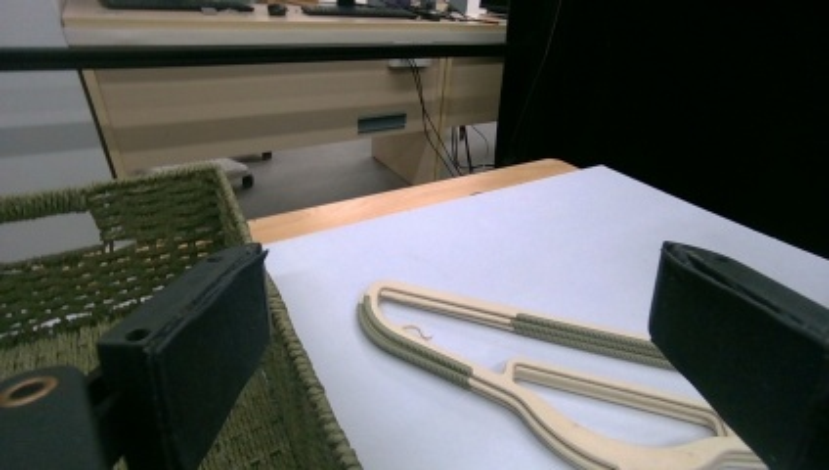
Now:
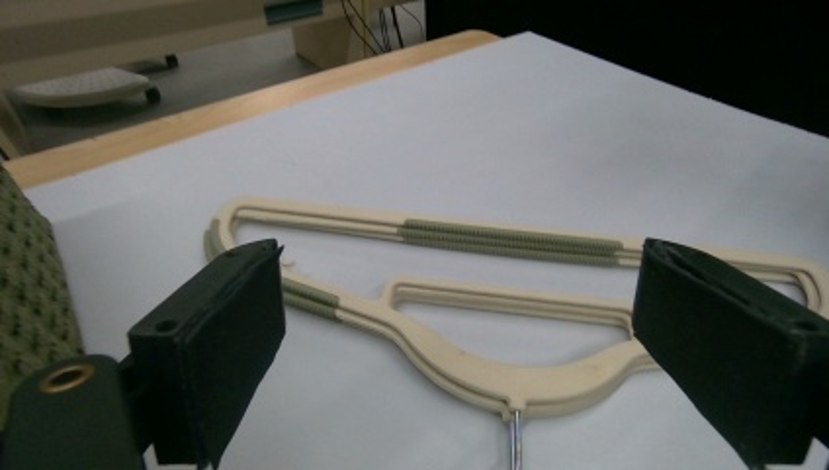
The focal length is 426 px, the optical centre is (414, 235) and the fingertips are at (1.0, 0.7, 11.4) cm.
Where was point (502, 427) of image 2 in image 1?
out of view
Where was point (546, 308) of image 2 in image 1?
[641, 400]
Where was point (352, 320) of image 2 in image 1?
[483, 388]
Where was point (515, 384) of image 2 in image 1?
[623, 457]
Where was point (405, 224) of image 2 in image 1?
[517, 317]
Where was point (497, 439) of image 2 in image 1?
out of view
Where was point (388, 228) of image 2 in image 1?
[502, 318]
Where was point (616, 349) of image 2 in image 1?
[706, 442]
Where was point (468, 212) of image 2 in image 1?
[566, 314]
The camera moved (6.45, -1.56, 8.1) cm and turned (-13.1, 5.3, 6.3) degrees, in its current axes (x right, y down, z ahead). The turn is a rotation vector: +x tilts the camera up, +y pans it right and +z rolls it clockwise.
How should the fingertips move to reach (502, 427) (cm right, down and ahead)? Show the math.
In image 1: out of view, so can't triangulate
Depth: about 21.3 cm
Right of the camera = (x - centre x) * depth / focal length = (502 - 414) * 21.3 / 426 = 4.4 cm
Down from the camera = (y - centre y) * depth / focal length = (427 - 235) * 21.3 / 426 = 9.6 cm
Offset = (right, down, depth) - fingertips = (4.4, 9.6, 21.3) - (1.0, 0.7, 11.4) = (3.4, 8.9, 9.9) cm
Is that point where the fingertips would close? no
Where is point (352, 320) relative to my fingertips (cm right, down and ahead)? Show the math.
In image 1: (483, 388)
Lens distortion: small
Corrected for the turn = (483, 388) rotated by (13.1, -5.3, -6.3) degrees = (451, 278)
Disparity in x = 451 - 352 = 99 px
Pixels from centre = 451 - 414 = 37 px
Depth = (focal length * move right - pixels from centre * move ahead) / disparity = (426 * 6.45 - 37 * 8.1) / 99 = (2747.7 - 299.7) / 99 = 2448 / 99 = 24.7 cm
Right of the camera = (x - centre x) * depth / focal length = (352 - 414) * 24.7 / 426 = -3.6 cm
Down from the camera = (y - centre y) * depth / focal length = (320 - 235) * 24.7 / 426 = 4.9 cm
Offset = (right, down, depth) - fingertips = (-3.6, 4.9, 24.7) - (1.0, 0.7, 11.4) = (-4.6, 4.2, 13.3) cm
Is that point where the fingertips would close? no
